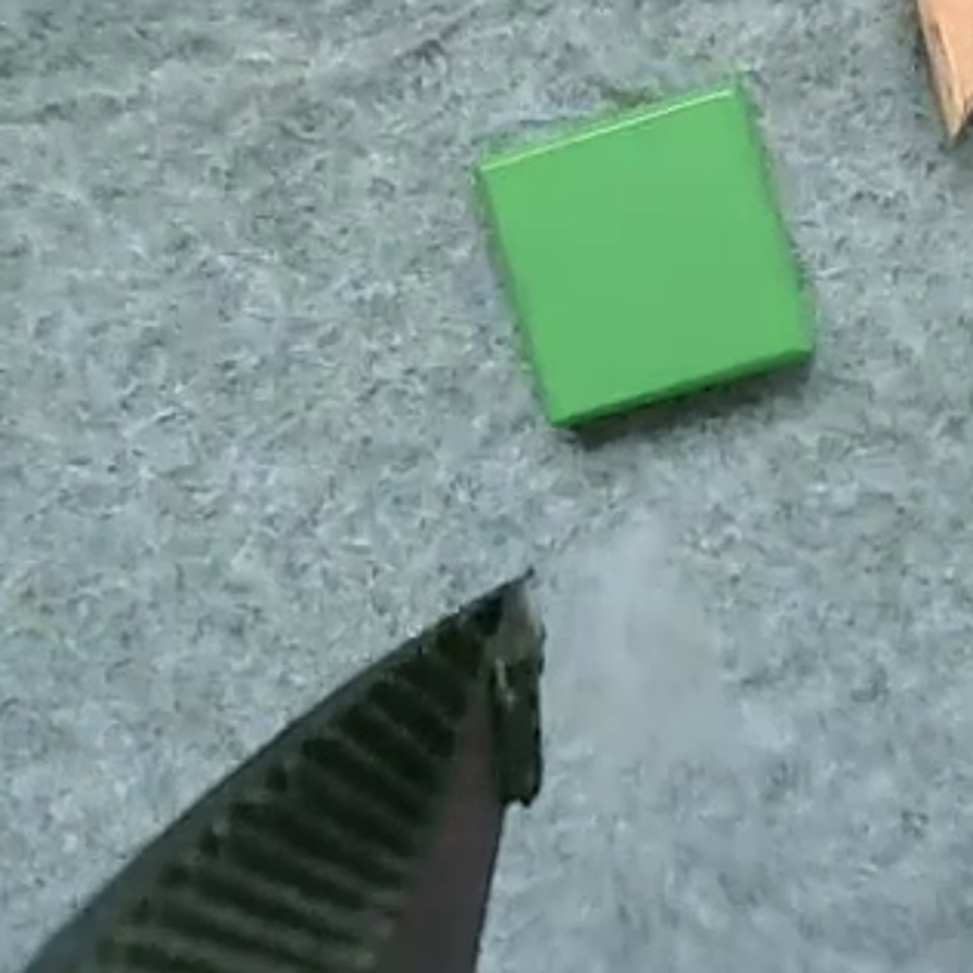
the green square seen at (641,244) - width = 3 centimeters.
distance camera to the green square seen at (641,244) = 17 centimeters.
